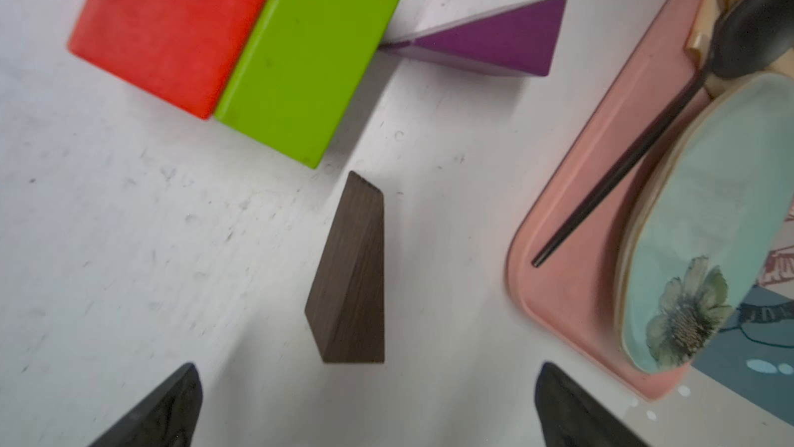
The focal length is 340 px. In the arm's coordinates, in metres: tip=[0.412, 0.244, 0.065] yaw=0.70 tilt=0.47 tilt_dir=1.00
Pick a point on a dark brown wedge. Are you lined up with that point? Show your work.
Dark brown wedge: at (351, 272)
Spot straight below the gripper: (342, 326)
Error right in the picture ~ 0.003 m
Error up in the picture ~ 0.018 m
Picture right, in the arm's axes = (cos(yaw), sin(yaw)) = (cos(0.70), sin(0.70)) = (0.765, 0.644)
Picture up, in the arm's axes = (-sin(yaw), cos(yaw)) = (-0.644, 0.765)
Move = error right * picture right + error up * picture up = 0.003 * (0.765, 0.644) + 0.018 * (-0.644, 0.765) = (-0.009, 0.016) m
New position = tip + move = (0.412, 0.244) + (-0.009, 0.016) = (0.403, 0.260) m
Distance to move = sqrt((-0.009)**2 + 0.016**2) = 0.018 m
Lined up (within 0.02 m)? 0.018 < 0.02, so yes
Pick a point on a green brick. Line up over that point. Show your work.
Green brick: at (312, 43)
Spot straight below the gripper: (342, 326)
Error right in the picture ~ -0.006 m
Error up in the picture ~ 0.084 m
Picture right, in the arm's axes = (cos(yaw), sin(yaw)) = (cos(0.70), sin(0.70)) = (0.765, 0.644)
Picture up, in the arm's axes = (-sin(yaw), cos(yaw)) = (-0.644, 0.765)
Move = error right * picture right + error up * picture up = -0.006 * (0.765, 0.644) + 0.084 * (-0.644, 0.765) = (-0.059, 0.060) m
New position = tip + move = (0.412, 0.244) + (-0.059, 0.060) = (0.353, 0.304) m
Distance to move = sqrt((-0.059)**2 + 0.060**2) = 0.084 m
Lined up before moving (within 0.02 m)? 0.084 >= 0.02, so no
